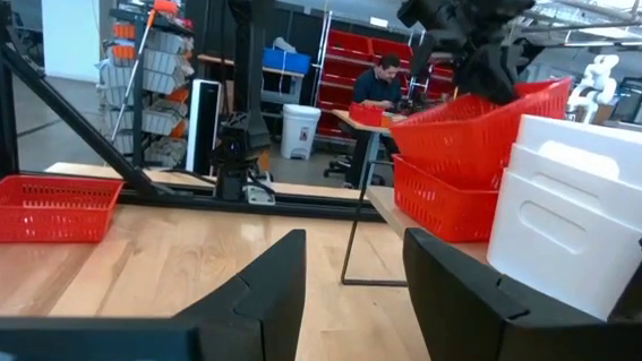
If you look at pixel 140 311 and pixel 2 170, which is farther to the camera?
pixel 2 170

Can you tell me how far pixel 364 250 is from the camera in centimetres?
61.3

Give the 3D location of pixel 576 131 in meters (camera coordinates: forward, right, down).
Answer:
(0.215, 0.151, -0.029)

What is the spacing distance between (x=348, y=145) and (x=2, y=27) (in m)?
3.676

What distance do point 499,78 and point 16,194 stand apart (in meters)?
0.668

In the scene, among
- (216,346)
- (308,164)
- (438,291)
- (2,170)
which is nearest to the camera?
(216,346)

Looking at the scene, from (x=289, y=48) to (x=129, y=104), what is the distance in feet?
6.258

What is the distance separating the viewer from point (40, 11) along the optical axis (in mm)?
4160

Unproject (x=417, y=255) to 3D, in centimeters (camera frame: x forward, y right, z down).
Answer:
(9.3, 2.4, 1.9)

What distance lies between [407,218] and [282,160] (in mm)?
3481

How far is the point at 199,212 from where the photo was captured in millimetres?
645

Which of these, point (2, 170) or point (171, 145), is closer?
point (2, 170)

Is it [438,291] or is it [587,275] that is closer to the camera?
[438,291]

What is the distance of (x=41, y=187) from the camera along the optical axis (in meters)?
0.544

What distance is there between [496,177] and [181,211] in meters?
0.510

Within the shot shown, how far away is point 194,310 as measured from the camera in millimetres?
60

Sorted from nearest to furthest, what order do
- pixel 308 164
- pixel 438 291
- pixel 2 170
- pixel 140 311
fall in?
pixel 438 291 < pixel 140 311 < pixel 2 170 < pixel 308 164

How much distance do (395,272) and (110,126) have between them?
2.581m

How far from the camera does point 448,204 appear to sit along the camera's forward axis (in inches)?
12.83

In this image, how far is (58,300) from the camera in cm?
38.5

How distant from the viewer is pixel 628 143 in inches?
7.65

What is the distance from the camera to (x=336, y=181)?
134.86 inches

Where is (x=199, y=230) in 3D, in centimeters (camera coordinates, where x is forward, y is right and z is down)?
(58.4, -19.4, 7.9)
